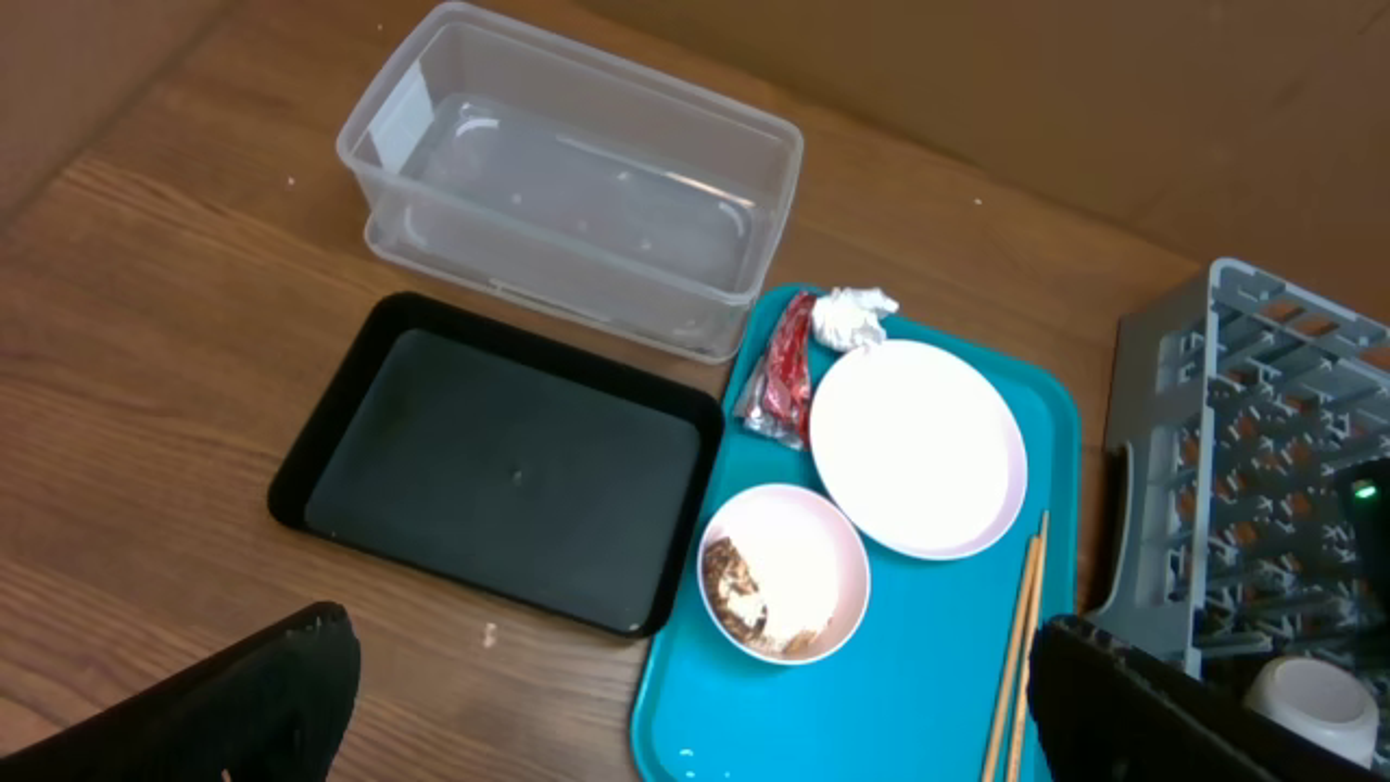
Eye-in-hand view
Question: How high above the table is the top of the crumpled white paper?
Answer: approximately 0.045 meters

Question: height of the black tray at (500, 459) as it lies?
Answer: approximately 0.022 meters

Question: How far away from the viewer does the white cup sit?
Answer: approximately 0.440 meters

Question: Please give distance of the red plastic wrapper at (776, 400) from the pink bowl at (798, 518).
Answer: approximately 0.094 meters

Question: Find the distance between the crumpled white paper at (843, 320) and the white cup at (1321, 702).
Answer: approximately 0.401 meters

